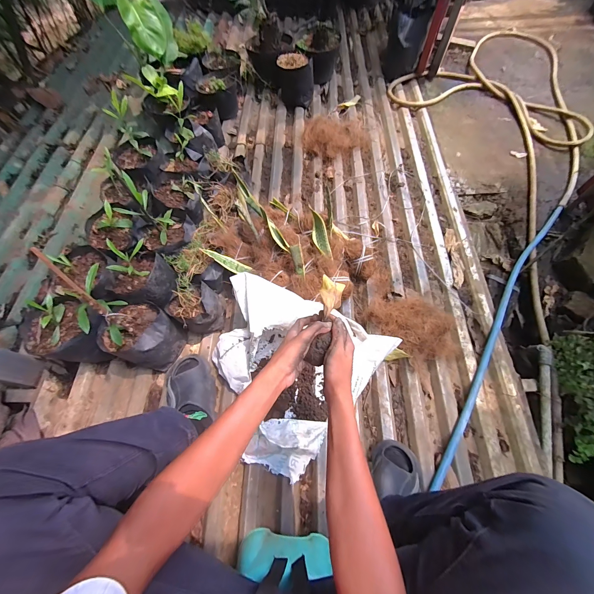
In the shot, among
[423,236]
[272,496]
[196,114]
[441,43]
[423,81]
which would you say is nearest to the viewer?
[272,496]

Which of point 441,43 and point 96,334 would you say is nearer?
point 96,334

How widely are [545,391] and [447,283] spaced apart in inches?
14.58

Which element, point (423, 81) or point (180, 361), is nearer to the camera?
point (180, 361)

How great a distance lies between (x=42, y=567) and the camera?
0.25 m

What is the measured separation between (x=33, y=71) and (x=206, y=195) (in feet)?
4.10

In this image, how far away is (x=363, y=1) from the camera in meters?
1.59

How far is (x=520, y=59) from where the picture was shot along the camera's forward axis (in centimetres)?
141.8

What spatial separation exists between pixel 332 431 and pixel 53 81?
186.6 cm

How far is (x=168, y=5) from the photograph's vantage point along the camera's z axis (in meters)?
1.53

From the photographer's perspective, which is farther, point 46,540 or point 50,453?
point 50,453

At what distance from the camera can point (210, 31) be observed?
1538 mm

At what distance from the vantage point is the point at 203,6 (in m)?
1.59

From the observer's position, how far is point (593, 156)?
1094 millimetres

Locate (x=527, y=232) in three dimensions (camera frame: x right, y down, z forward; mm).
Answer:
(803, -222, 935)

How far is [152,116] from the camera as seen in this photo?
1102mm

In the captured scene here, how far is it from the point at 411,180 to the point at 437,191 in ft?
0.36

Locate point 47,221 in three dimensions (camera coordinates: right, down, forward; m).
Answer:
(-0.853, -0.256, 0.948)

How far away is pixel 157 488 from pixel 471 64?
6.722 feet

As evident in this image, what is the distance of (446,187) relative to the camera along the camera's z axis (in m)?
1.02

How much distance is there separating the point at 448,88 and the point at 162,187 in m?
1.36

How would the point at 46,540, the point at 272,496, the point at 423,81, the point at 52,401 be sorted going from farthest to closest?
the point at 423,81, the point at 52,401, the point at 272,496, the point at 46,540

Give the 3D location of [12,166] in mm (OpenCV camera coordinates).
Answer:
(-1074, -489, 1051)
